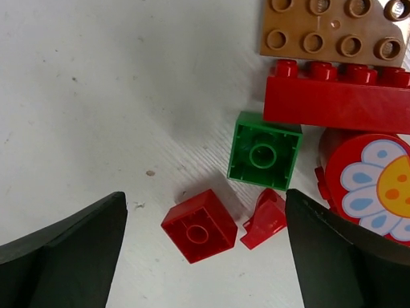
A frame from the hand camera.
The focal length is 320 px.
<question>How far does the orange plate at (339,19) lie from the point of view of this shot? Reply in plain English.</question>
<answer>133 mm.</answer>
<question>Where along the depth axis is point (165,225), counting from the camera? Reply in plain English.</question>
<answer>About 182 mm.</answer>
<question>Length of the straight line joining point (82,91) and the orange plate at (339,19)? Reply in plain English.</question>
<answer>Estimated: 140 mm.</answer>
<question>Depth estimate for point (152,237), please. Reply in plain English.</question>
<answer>About 218 mm.</answer>
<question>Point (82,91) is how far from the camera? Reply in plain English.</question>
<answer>186 mm.</answer>
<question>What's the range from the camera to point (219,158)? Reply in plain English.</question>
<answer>183 mm.</answer>
